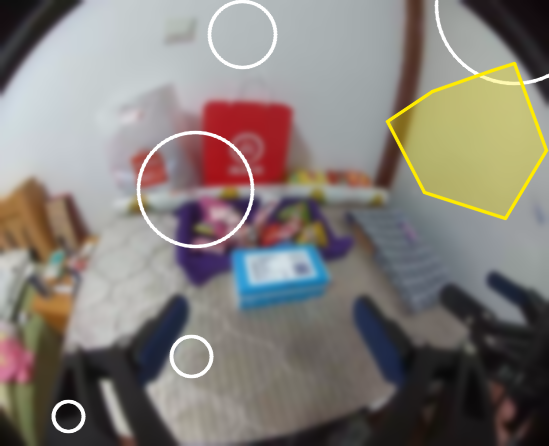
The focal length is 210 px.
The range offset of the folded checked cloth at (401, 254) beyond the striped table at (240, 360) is 19.2 centimetres.
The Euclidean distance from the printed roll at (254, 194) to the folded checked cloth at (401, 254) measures 41.8 centimetres.
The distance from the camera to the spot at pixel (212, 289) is 36.6 centimetres.
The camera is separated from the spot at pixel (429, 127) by 51.6 centimetres.
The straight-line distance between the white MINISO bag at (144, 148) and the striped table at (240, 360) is 49.6 centimetres.
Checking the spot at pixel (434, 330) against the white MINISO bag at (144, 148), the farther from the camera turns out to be the white MINISO bag at (144, 148).
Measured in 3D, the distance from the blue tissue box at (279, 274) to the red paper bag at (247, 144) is 35.2 centimetres.
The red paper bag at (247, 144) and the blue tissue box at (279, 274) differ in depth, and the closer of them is the blue tissue box.
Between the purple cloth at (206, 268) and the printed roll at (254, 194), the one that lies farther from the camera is the printed roll.
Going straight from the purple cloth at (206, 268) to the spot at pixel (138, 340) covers 30.9 centimetres.
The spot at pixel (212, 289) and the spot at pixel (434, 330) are 47.4 centimetres apart.
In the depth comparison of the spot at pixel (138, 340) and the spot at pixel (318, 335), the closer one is the spot at pixel (138, 340).
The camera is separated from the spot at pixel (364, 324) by 9.5 centimetres.
